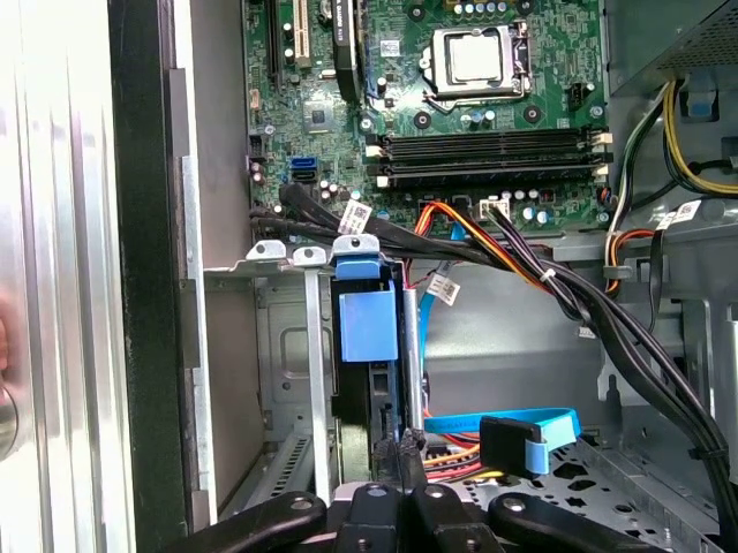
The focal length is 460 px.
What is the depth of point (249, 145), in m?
0.307
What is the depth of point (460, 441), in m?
0.220
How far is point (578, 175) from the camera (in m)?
0.297
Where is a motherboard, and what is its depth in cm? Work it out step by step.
Location: (393, 106)
Edge pixels: (248, 117), (605, 117)
Size in the image = 605 - 248 = 357 px
Physical size ≈ 24.5 cm
Distance = focal length * physical size / size in the image = 460 * 24.5 / 357 = 31.6 cm
